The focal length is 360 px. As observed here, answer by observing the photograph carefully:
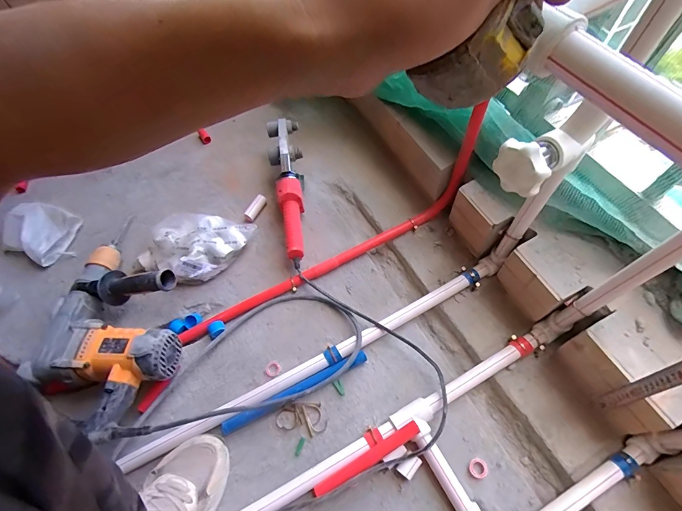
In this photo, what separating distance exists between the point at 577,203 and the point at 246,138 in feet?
2.357

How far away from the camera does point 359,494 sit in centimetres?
53.6

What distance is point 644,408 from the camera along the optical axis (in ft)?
1.562

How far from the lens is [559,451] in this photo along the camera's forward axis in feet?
1.796

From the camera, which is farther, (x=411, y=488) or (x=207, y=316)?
(x=207, y=316)

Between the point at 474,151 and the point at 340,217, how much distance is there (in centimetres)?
30.2

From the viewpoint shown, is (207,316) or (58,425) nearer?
(58,425)

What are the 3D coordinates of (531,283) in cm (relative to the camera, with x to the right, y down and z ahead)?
(31.3, 4.7, 58.8)

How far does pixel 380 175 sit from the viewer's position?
0.861m

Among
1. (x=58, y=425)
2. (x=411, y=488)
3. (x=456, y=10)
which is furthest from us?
(x=411, y=488)

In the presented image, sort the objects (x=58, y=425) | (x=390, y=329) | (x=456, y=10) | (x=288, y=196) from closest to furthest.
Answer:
(x=456, y=10)
(x=58, y=425)
(x=390, y=329)
(x=288, y=196)

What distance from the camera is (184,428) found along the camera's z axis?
56.4cm

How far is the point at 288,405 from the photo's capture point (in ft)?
1.961

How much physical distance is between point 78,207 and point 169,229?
0.922 feet

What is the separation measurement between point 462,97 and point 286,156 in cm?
60.0

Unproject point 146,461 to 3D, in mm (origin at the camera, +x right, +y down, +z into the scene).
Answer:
(-309, 327, 555)

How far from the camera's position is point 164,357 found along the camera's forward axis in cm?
56.8

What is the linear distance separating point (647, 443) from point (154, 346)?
75.5cm

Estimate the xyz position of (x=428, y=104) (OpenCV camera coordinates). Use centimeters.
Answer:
(16.0, -27.7, 65.6)

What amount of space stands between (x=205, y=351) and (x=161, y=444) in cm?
15.5

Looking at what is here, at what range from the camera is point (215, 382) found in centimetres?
62.4

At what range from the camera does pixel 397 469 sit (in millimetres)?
533

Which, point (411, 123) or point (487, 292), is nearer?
point (487, 292)
